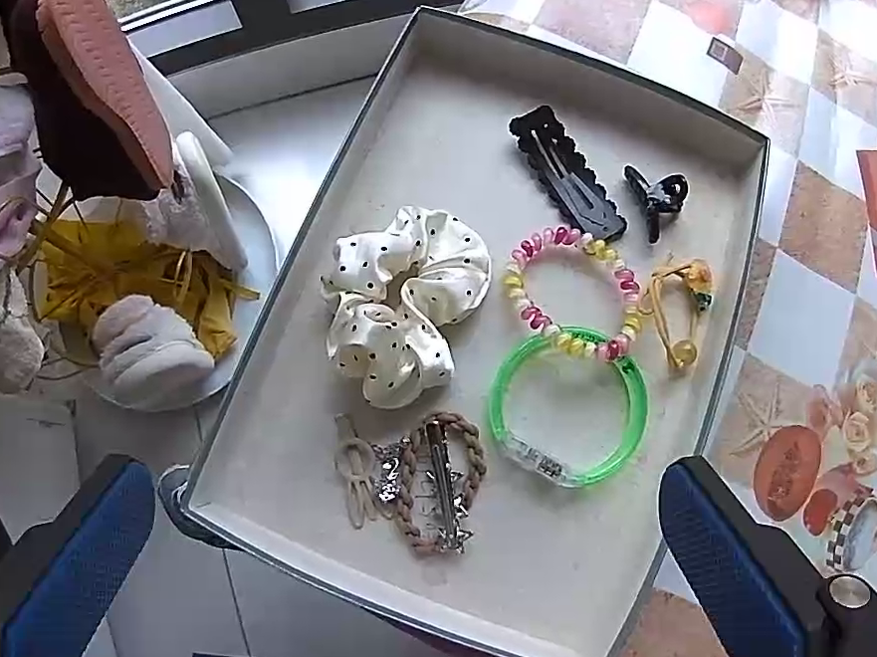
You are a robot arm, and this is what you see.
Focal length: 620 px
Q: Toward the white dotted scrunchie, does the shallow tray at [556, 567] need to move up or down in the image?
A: up
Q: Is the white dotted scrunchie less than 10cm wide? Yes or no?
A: yes
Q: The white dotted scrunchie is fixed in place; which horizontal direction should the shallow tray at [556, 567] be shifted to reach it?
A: left
